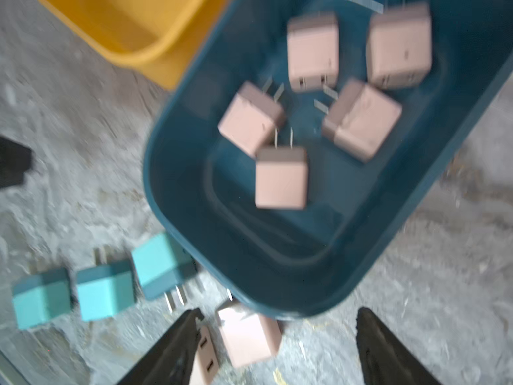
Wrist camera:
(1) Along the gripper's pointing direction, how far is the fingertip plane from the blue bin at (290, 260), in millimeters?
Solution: About 92 millimeters
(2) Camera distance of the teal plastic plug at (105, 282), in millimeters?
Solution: About 208 millimeters
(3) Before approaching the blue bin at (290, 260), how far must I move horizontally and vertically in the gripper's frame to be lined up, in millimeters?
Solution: Right by 6 millimeters / down by 48 millimeters
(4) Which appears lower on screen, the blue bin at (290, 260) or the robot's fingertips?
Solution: The robot's fingertips
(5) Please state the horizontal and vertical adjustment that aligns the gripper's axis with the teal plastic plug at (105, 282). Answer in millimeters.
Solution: Left by 167 millimeters / down by 72 millimeters
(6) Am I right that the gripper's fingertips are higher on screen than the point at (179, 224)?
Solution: No
